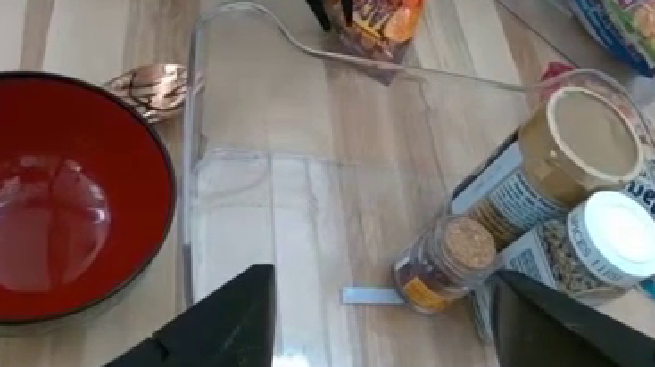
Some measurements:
- After spinning the image half a turn, is the white lid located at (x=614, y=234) on the left-hand side?
- yes
- Which side border of the image, left or right, has more space between it and the white lid?
- left
